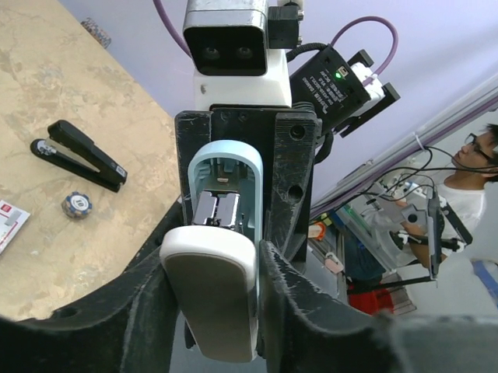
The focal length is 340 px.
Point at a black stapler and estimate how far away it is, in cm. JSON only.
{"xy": [96, 167], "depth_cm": 55.3}
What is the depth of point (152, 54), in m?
0.836
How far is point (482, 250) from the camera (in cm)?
256.3
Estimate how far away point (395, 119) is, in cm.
79.7
